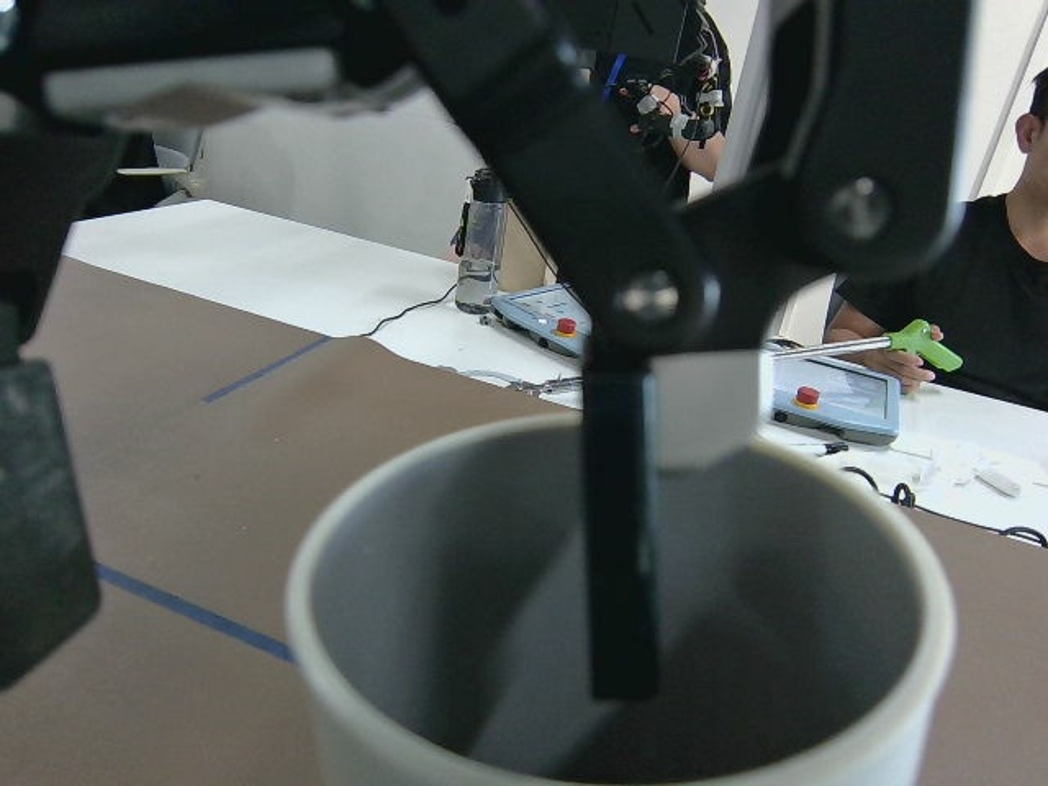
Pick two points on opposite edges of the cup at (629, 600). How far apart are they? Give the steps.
Actual span ≈ 9.3 cm
Opposite edges: (287, 600), (950, 600)
Span in the image = 950 - 287 = 663 px
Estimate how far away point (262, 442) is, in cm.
61.8
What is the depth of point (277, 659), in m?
0.418
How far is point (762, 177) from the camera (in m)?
0.094
